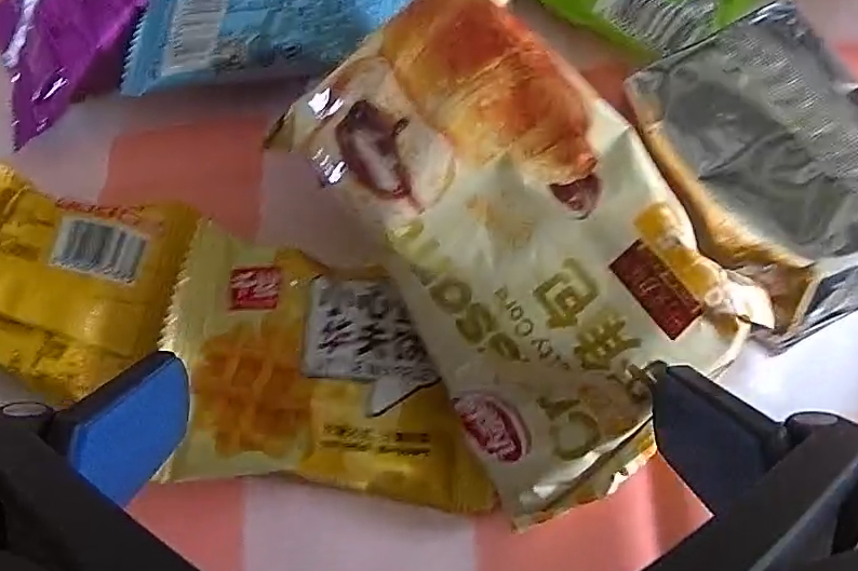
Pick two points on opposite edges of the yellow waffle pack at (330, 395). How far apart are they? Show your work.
True size ≈ 5.1 cm
Opposite edges: (321, 482), (345, 271)
Size in the image = sqrt((345 - 321)^2 + (482 - 271)^2) = 212 px
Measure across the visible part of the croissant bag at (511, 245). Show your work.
True size ≈ 5.9 cm
Opposite edges: (411, 318), (647, 147)
Size in the image = sqrt((647 - 411)^2 + (318 - 147)^2) = 291 px
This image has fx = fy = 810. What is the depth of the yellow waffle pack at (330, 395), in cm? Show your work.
Distance from the camera = focal length * true size / size in the image = 810 * 5.1 / 212 = 19.5 cm
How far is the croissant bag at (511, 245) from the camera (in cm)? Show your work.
Distance from the camera = focal length * true size / size in the image = 810 * 5.9 / 291 = 16.4 cm
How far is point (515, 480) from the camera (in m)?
0.16
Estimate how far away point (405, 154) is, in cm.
16.9
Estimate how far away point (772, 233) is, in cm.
16.3
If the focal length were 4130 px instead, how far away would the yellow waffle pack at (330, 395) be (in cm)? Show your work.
Distance from the camera = focal length * true size / size in the image = 4130 * 5.1 / 212 = 99.4 cm
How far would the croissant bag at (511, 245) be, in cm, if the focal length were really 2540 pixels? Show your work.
Distance from the camera = focal length * true size / size in the image = 2540 * 5.9 / 291 = 51.5 cm
